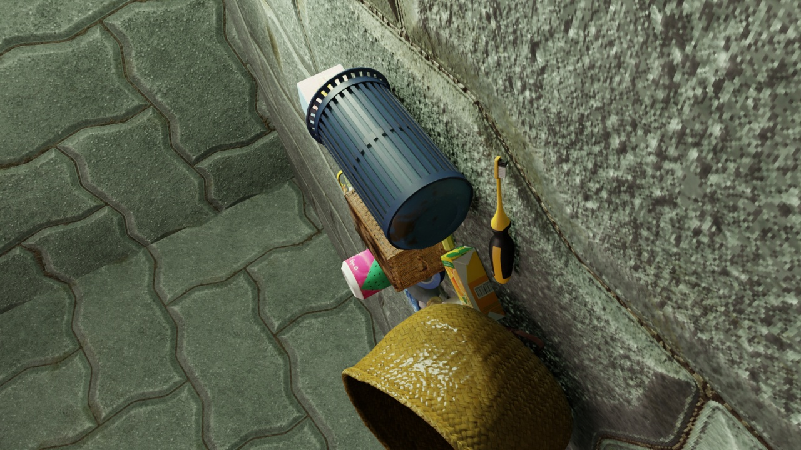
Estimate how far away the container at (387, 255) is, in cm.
102.5
